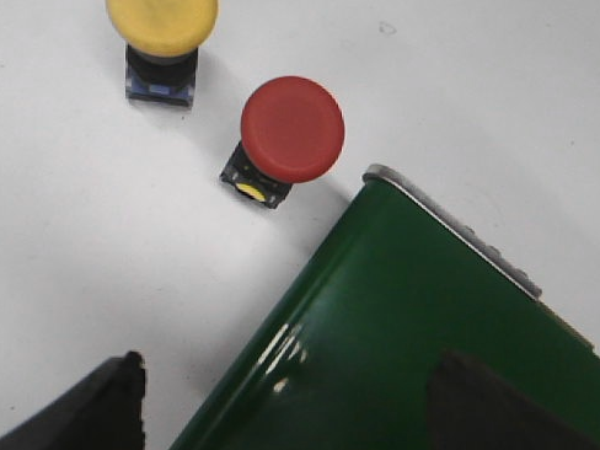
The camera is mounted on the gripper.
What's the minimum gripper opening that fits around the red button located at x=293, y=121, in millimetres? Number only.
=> 37
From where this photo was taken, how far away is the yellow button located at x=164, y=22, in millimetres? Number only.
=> 209
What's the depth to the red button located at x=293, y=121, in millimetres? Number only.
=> 217
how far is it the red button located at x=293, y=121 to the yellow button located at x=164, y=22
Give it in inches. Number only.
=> 2.2
